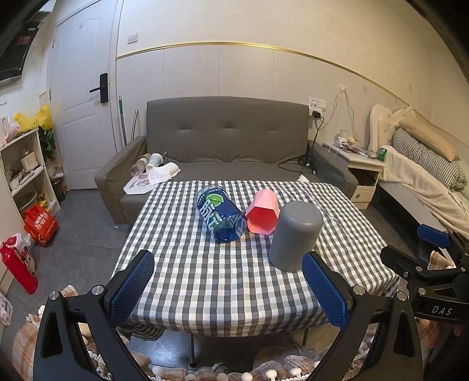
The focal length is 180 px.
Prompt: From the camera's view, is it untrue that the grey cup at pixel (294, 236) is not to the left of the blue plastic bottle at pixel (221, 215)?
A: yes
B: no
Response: B

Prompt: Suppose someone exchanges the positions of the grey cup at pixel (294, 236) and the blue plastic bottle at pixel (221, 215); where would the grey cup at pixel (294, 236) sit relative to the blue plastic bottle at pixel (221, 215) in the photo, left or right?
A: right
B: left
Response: B

